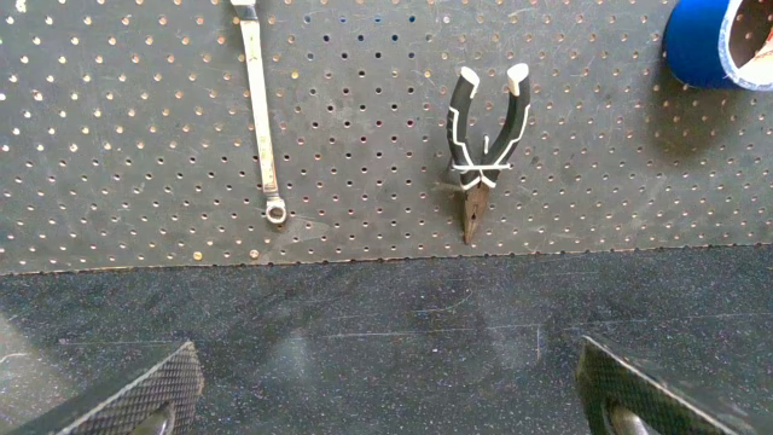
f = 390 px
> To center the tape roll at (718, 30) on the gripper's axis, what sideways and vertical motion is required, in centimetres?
21.4 right, then 7.0 up
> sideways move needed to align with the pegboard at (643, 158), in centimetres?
22.1 right
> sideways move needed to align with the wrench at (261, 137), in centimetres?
10.8 left
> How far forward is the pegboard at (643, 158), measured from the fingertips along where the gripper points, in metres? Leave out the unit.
0.281
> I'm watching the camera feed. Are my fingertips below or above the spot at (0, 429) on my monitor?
Above
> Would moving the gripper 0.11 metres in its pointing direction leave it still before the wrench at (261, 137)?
Yes
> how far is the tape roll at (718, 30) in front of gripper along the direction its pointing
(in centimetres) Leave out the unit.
23.6
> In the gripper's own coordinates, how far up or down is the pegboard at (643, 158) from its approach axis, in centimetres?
3.4 down
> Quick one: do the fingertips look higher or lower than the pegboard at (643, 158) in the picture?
Lower
